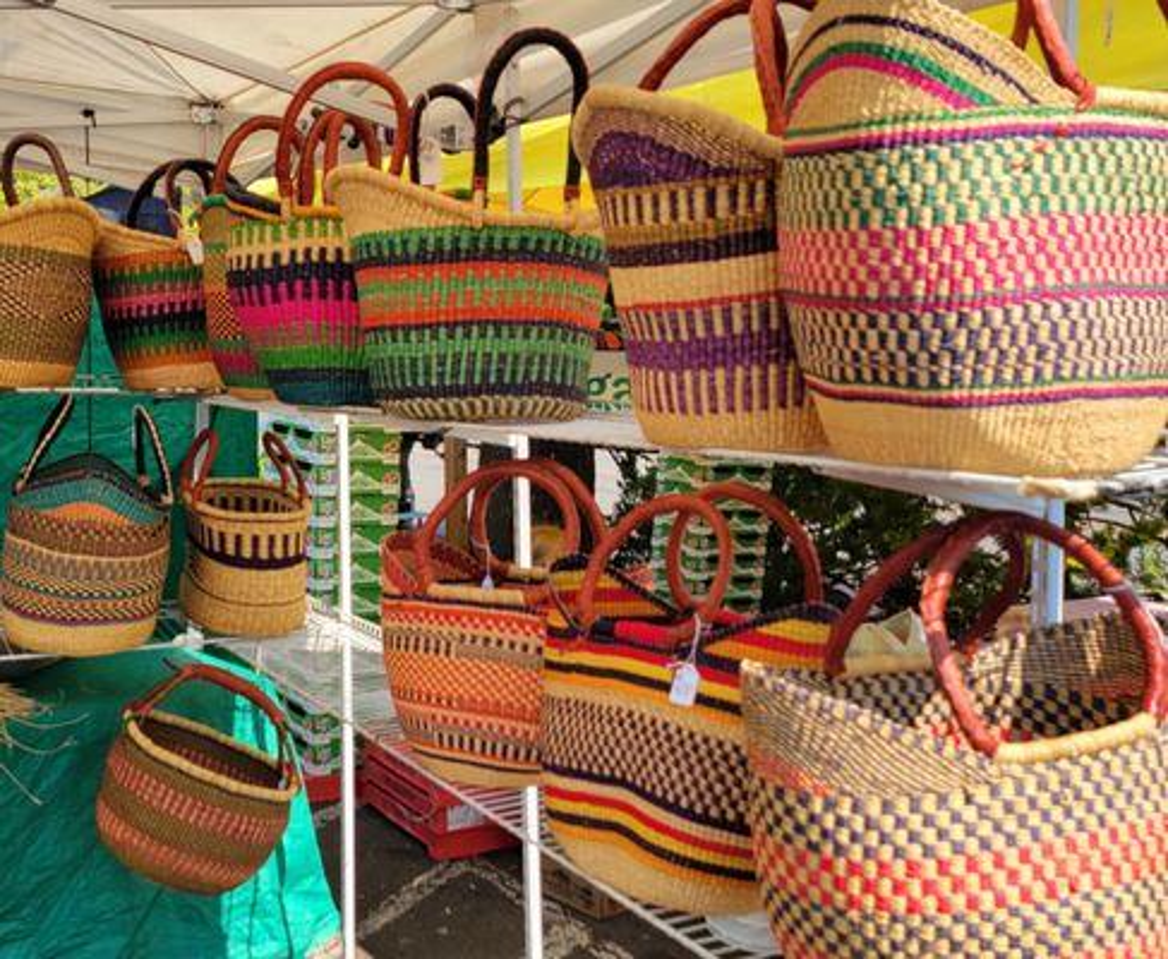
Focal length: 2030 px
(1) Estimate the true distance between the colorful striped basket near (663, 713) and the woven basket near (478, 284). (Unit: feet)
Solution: 1.9 feet
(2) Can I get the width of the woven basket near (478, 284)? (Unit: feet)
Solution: 1.0 feet
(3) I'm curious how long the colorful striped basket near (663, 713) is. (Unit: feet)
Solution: 1.4 feet
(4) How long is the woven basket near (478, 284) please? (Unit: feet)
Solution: 1.4 feet
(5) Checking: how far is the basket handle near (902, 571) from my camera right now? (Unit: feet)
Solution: 6.3 feet
